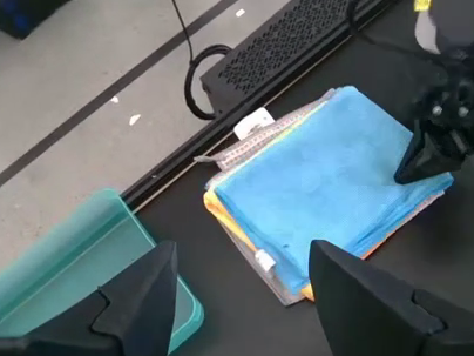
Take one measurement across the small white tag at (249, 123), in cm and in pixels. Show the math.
Real span ≈ 4.9 cm
Opposite edges: (234, 132), (268, 114)
Span in pixels = sqrt((268 - 234)^2 + (132 - 114)^2) = 38 px
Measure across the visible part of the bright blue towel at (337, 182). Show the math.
Real span ≈ 20.4 cm
Opposite edges: (256, 246), (407, 129)
Span in pixels = sqrt((407 - 256)^2 + (246 - 129)^2) = 191 px
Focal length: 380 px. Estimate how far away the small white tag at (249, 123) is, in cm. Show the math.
Depth = focal length * real span / span in pixels = 380 * 4.9 / 38 = 49.0 cm
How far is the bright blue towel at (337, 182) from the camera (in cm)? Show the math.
Depth = focal length * real span / span in pixels = 380 * 20.4 / 191 = 40.6 cm
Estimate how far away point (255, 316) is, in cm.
40.0
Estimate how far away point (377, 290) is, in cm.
7.3
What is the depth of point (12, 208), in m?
1.68
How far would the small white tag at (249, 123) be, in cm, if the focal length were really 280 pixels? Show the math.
Depth = focal length * real span / span in pixels = 280 * 4.9 / 38 = 36.1 cm
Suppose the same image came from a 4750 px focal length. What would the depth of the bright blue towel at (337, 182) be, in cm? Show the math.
Depth = focal length * real span / span in pixels = 4750 * 20.4 / 191 = 507.3 cm
